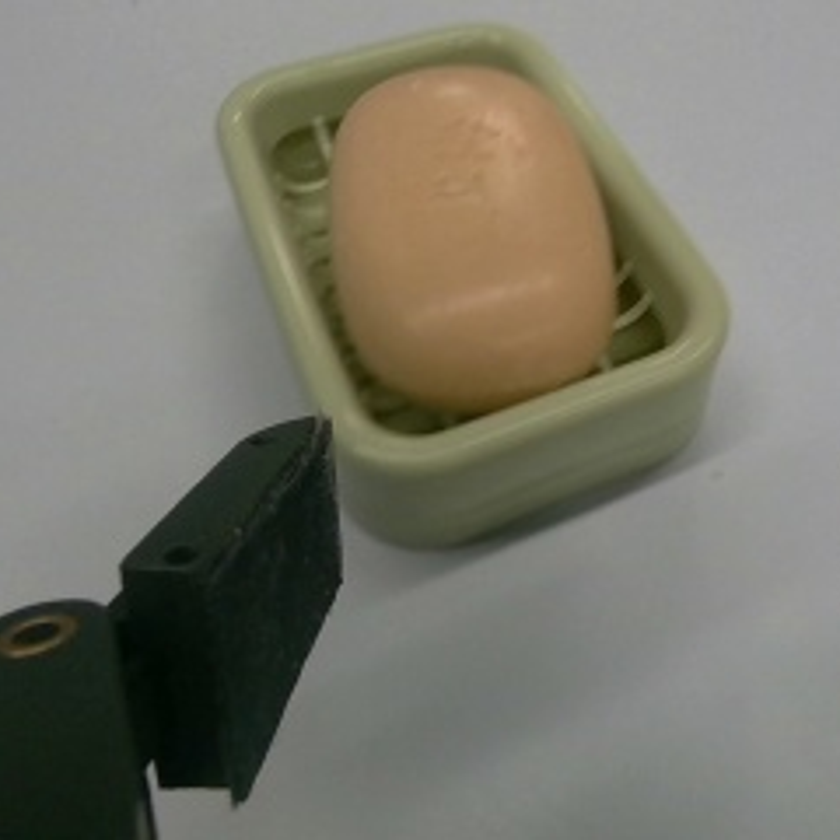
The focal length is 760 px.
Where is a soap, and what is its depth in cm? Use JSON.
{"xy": [470, 239], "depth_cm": 14.4}
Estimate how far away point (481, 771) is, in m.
0.137
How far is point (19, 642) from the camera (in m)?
0.065
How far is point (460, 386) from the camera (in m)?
0.143
